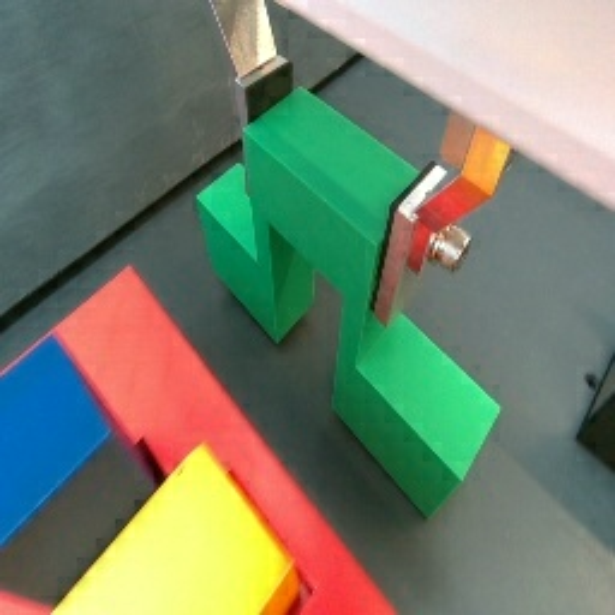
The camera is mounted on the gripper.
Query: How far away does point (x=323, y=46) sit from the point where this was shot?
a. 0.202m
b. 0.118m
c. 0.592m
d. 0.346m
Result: d. 0.346m
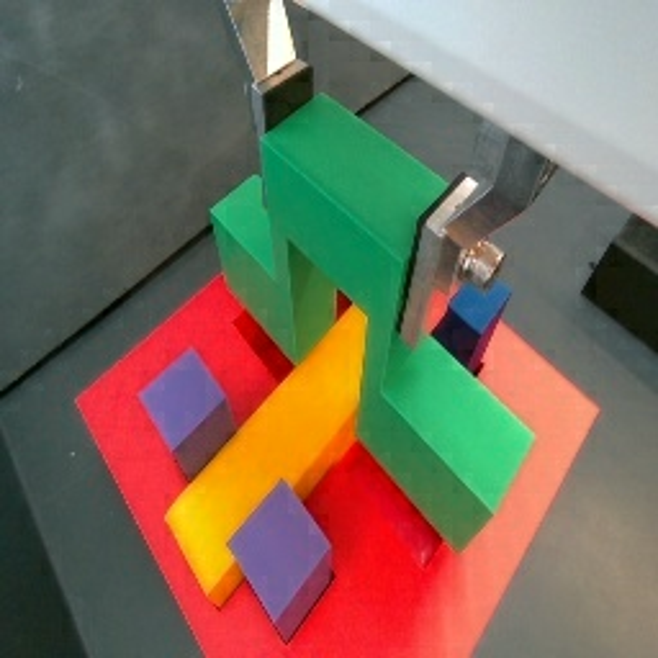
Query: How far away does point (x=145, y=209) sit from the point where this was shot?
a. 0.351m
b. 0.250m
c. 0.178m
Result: a. 0.351m
